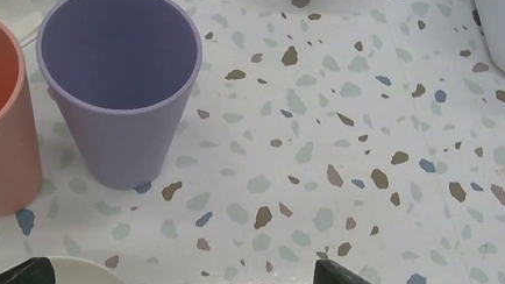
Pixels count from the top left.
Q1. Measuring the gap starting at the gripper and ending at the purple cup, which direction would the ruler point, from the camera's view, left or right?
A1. left

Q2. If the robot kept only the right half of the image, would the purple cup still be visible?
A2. no

